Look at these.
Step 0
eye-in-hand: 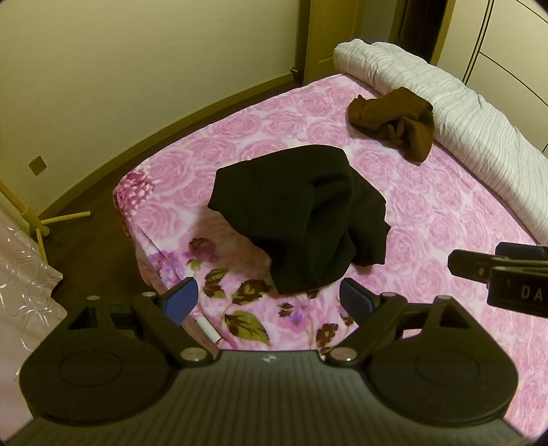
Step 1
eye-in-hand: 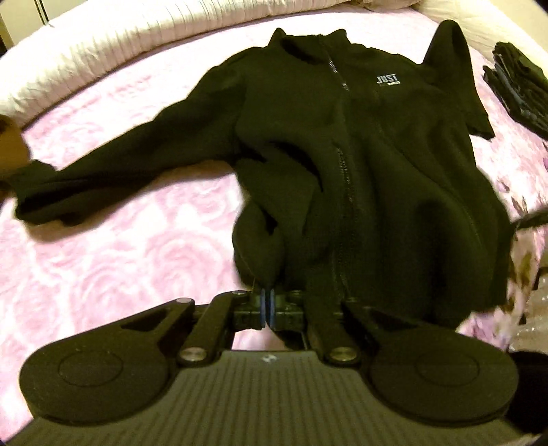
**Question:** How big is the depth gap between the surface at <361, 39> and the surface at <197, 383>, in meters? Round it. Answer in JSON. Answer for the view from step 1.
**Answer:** {"estimate_m": 0.42}

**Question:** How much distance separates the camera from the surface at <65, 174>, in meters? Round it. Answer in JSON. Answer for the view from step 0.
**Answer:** {"estimate_m": 0.98}

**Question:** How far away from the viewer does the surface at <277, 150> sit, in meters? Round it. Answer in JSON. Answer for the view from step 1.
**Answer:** {"estimate_m": 0.24}

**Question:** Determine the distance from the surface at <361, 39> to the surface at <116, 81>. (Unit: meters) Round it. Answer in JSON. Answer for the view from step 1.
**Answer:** {"estimate_m": 0.55}

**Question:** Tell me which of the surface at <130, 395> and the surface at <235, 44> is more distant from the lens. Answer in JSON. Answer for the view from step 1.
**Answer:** {"estimate": "surface at <235, 44>"}

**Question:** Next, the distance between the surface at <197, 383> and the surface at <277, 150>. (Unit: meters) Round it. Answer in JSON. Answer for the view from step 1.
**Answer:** {"estimate_m": 0.22}

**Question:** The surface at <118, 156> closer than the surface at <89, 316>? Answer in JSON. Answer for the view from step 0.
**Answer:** {"estimate": false}

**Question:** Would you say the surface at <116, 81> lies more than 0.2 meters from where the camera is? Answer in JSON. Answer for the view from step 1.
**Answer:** {"estimate": true}

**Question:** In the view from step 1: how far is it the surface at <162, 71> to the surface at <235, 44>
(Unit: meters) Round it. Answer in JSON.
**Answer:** {"estimate_m": 0.15}

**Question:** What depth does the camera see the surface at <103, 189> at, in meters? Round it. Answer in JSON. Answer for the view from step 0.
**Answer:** {"estimate_m": 1.18}

